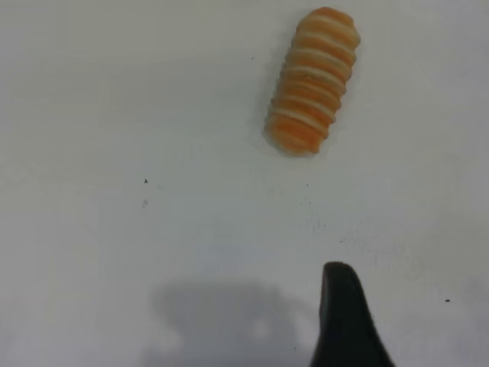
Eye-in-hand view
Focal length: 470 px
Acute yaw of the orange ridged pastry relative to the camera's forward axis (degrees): 17
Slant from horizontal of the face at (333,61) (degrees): 15
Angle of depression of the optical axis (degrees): 76
